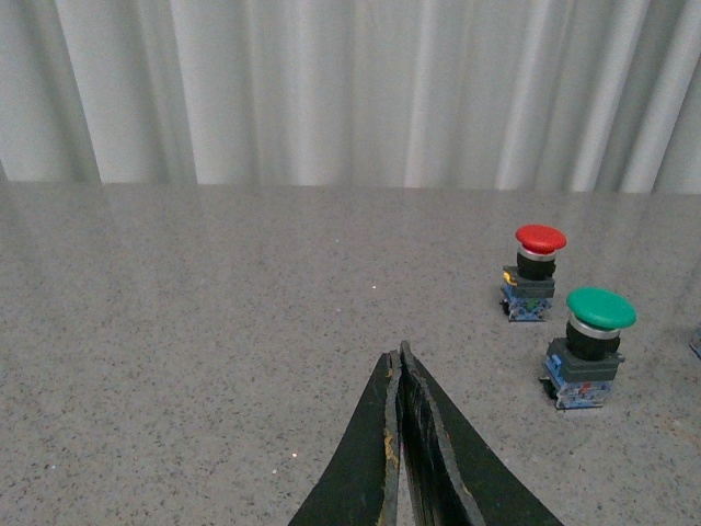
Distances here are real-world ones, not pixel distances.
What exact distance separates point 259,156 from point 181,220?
18.1cm

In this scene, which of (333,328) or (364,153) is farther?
(364,153)

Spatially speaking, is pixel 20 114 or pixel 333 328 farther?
pixel 20 114

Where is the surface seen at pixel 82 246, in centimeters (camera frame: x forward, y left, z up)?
(49.2, 30.3, 2.7)

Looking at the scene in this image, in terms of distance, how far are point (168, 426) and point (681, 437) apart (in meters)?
0.320

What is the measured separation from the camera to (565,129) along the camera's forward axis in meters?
0.637

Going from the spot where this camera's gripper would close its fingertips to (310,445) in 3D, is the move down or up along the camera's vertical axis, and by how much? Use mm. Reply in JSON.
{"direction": "down", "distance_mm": 84}

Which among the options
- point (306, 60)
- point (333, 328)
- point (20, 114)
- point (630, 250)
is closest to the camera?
point (333, 328)

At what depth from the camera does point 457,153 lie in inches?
25.95

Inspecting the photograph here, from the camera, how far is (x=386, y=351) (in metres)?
0.346

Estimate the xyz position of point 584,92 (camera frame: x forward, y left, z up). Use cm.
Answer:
(61.0, -33.0, 24.9)

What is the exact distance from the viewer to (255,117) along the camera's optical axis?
64.8 centimetres

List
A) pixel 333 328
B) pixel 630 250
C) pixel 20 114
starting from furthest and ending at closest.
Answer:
pixel 20 114 > pixel 630 250 > pixel 333 328

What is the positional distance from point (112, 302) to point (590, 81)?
2.149ft

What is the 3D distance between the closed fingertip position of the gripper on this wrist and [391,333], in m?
0.259

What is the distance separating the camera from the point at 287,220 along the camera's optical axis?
560mm

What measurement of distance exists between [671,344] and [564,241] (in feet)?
0.408

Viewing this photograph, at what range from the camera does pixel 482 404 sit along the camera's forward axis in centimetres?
29.2

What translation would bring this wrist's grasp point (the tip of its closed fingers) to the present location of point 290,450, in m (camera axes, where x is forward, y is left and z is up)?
(0.156, 0.044, -0.086)

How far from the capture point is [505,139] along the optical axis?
2.095ft

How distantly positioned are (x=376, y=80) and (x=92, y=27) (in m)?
0.387

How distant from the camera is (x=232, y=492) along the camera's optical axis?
0.235m

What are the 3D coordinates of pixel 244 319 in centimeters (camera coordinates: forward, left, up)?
(37.3, 9.0, -4.3)

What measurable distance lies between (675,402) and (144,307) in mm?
419

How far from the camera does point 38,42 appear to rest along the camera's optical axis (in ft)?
2.023

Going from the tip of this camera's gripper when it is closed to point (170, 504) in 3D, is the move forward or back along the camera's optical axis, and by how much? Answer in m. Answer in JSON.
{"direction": "forward", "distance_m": 0.127}

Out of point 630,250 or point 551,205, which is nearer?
point 630,250
